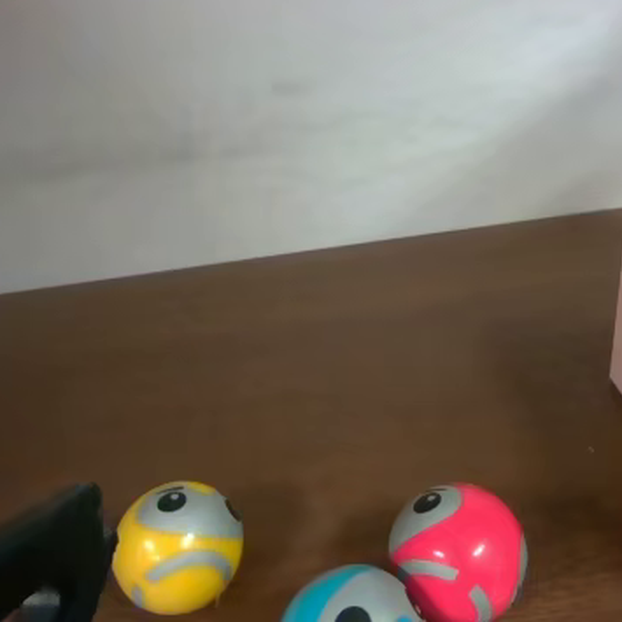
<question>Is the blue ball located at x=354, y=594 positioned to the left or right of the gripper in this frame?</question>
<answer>left</answer>
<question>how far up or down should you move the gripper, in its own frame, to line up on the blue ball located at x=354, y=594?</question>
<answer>down 11.0 centimetres</answer>
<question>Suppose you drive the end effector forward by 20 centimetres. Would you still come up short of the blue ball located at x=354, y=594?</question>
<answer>no</answer>
